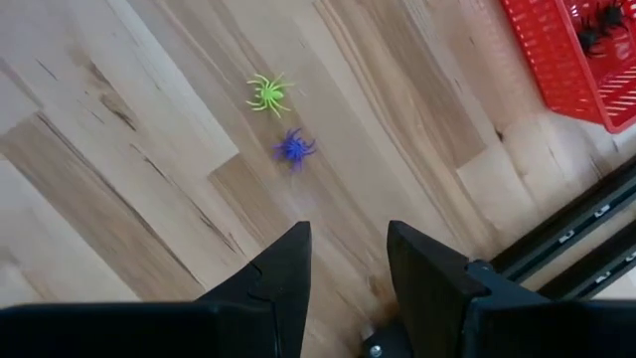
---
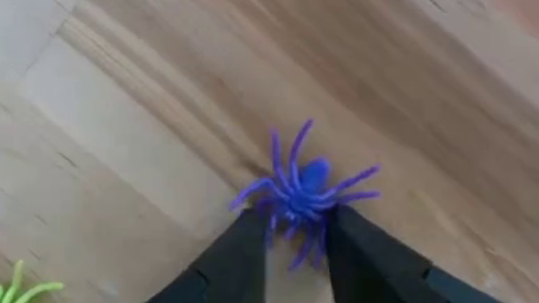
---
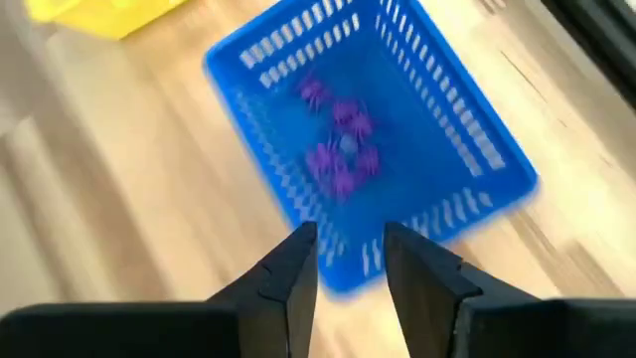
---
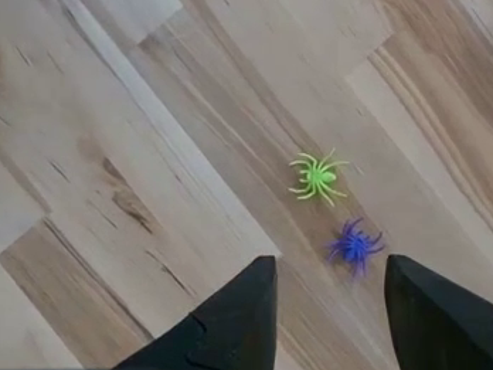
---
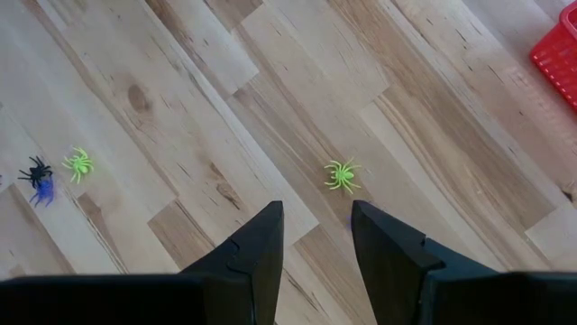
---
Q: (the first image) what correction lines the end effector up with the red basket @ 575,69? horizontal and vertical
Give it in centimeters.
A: right by 15.8 cm and up by 5.0 cm
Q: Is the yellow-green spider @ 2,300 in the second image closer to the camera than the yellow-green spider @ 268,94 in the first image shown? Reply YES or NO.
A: YES
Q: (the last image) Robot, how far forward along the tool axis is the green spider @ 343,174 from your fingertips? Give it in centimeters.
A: 14.8 cm
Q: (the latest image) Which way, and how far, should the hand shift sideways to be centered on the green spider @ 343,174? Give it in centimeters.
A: right by 3.4 cm
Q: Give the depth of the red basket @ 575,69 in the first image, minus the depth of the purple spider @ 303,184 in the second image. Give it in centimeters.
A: 10.5 cm
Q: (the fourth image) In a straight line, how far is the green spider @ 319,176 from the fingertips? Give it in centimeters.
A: 15.3 cm
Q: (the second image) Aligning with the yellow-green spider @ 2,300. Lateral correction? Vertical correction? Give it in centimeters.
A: left by 7.5 cm and down by 1.9 cm
